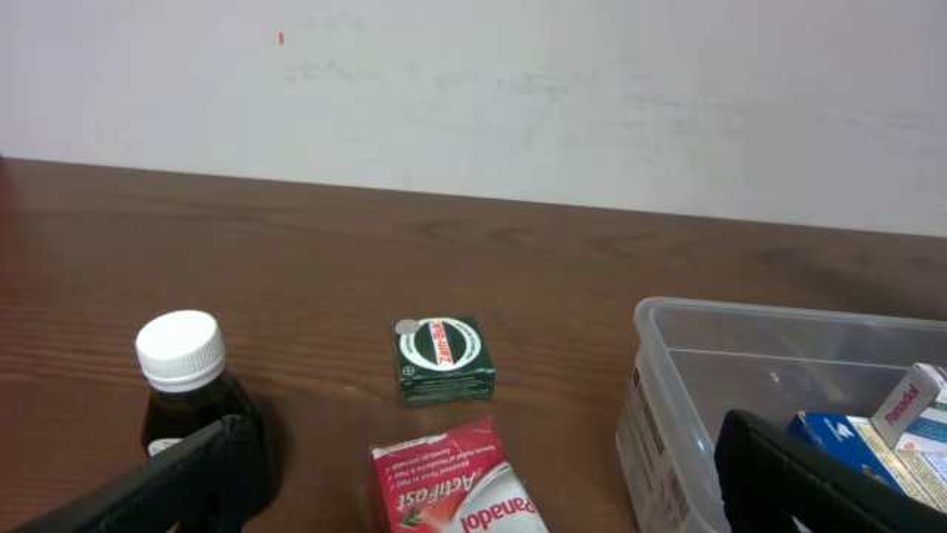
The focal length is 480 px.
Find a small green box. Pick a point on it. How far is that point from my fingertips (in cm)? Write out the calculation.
Where the fingertips would meet: at (472, 437), depth ≈ 9.5 cm
Small green box: at (446, 364), depth ≈ 31.8 cm
Ahead = object depth - fingertip depth = 31.8 - 9.5 = 22.3 cm
Right of the fingertips ≈ -1.9 cm
Down from the fingertips ≈ 3.1 cm
Straight-line distance = √(ahead² + right² + down²) = √(22.3² + (-1.9)² + 3.1²) = 22.6 cm
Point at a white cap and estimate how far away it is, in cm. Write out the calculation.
Location: (179, 342)
Edges: (168, 313), (194, 389)
Apparent size = √((194 - 168)² + (389 - 313)²) = 80 px
Physical size ≈ 3.4 cm
Distance from the camera = focal length · physical size / apparent size = 480 · 3.4 / 80 = 20.4 cm
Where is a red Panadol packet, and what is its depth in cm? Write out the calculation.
Location: (449, 481)
Edges: (384, 508), (515, 475)
Apparent size = √((515 - 384)² + (508 - 475)²) = 135 px
Physical size ≈ 6.5 cm
Distance from the camera = focal length · physical size / apparent size = 480 · 6.5 / 135 = 23.1 cm
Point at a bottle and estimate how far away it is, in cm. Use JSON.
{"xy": [199, 394], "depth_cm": 19.7}
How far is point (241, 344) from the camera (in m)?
0.353
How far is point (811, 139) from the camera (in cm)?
58.1
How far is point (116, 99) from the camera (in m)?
0.550
